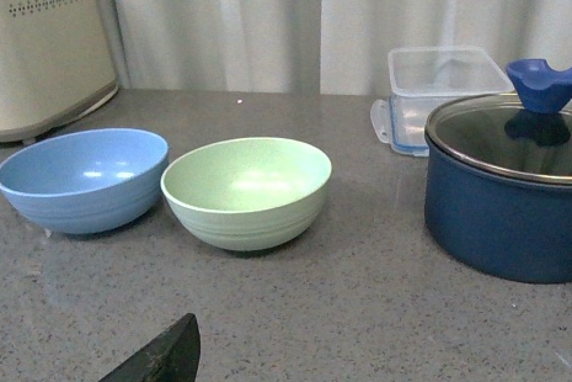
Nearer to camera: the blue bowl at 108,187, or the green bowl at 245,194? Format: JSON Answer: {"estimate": "blue bowl"}
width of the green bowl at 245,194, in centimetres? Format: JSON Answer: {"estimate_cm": 11.3}
